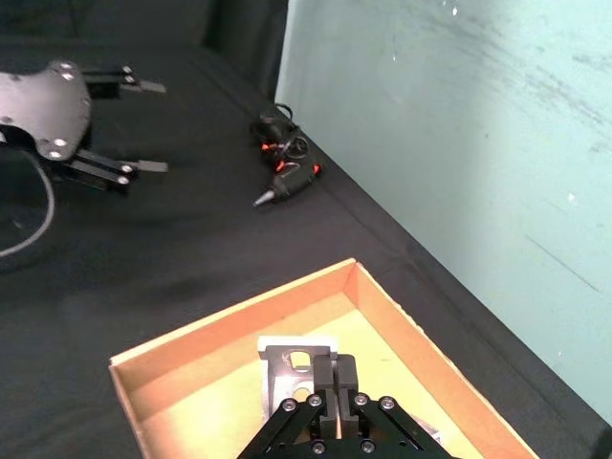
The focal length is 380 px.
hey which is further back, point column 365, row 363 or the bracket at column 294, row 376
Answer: point column 365, row 363
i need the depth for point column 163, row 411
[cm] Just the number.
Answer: 24.1
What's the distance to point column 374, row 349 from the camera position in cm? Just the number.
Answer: 31.6
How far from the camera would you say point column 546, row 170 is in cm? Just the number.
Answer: 55.5
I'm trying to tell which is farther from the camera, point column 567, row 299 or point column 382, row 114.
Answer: point column 382, row 114
